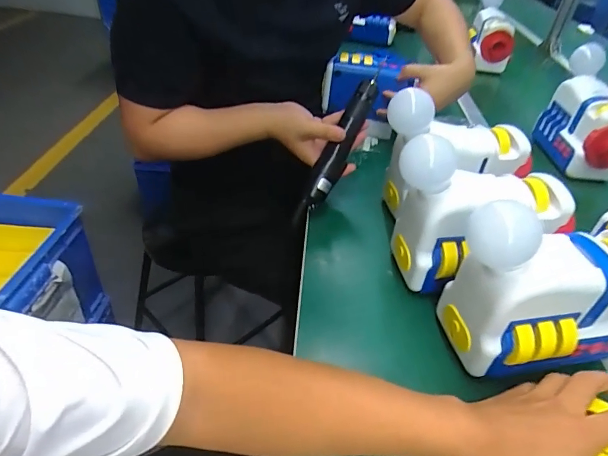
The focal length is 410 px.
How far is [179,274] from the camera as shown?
0.96 m

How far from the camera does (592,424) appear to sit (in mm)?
327

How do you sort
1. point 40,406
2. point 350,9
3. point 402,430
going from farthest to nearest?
1. point 350,9
2. point 402,430
3. point 40,406

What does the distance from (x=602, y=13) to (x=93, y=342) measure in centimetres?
241.1

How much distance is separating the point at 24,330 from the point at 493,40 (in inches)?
49.96

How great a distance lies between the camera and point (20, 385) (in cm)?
23.6

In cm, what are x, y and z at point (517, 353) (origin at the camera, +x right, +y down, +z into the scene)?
(20.7, 12.2, 39.2)

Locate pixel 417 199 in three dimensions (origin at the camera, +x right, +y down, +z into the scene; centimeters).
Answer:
(13.7, -3.4, 49.1)

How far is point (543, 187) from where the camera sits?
47.8cm

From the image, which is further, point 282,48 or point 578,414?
point 282,48

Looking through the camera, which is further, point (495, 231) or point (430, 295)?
point (430, 295)

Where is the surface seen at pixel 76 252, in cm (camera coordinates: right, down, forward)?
(-46.5, 5.0, 85.2)

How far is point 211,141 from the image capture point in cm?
64.2

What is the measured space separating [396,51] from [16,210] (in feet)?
3.52

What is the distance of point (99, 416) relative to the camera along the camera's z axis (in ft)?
0.87

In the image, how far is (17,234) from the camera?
89.5 cm

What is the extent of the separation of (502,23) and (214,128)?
97.6 cm

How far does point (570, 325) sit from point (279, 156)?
84.6 cm

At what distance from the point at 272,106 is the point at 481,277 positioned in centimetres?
40.8

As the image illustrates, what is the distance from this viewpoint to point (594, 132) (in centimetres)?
69.8

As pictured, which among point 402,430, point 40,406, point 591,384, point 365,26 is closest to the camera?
point 40,406

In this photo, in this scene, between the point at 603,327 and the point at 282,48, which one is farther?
the point at 282,48

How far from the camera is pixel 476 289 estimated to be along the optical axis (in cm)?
40.4
